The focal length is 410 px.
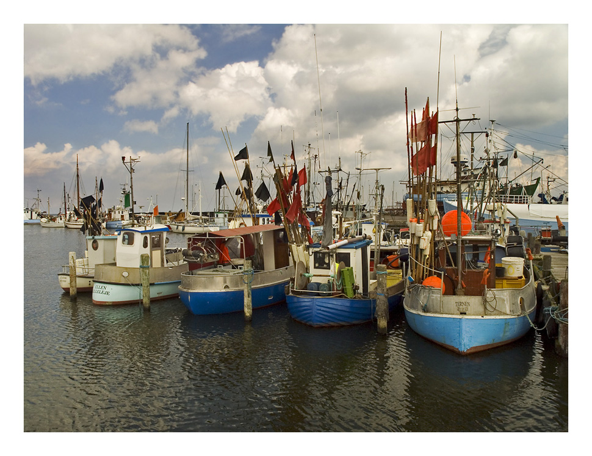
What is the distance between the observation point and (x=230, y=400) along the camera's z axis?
32.0ft

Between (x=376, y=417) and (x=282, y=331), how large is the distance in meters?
6.57

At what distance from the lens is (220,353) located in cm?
1286

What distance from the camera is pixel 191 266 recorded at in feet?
64.7

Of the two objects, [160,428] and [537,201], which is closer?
[160,428]

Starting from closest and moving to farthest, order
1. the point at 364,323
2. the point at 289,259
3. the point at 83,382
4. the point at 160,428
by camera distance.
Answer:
1. the point at 160,428
2. the point at 83,382
3. the point at 364,323
4. the point at 289,259

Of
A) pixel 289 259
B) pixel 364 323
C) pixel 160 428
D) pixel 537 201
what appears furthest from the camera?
pixel 537 201

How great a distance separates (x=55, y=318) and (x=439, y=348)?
49.4 feet

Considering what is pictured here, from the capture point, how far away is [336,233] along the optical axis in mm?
23656

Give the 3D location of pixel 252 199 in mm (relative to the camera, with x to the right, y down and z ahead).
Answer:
(-2366, -1544, 22734)

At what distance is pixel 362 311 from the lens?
15047 millimetres

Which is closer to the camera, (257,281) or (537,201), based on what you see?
(257,281)

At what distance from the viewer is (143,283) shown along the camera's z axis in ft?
58.4

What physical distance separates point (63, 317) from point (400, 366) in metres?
14.0

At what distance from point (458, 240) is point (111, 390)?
10.6 meters

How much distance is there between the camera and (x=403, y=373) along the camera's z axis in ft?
36.5

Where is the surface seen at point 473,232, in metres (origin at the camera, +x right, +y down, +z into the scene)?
(6.59, 0.16, 15.33)

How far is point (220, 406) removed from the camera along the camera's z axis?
9.47 m

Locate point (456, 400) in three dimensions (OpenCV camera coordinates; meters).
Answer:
(3.67, 3.94, 9.47)

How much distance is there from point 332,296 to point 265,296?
405 cm

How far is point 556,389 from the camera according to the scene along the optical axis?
998 centimetres

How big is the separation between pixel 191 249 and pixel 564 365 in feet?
48.1
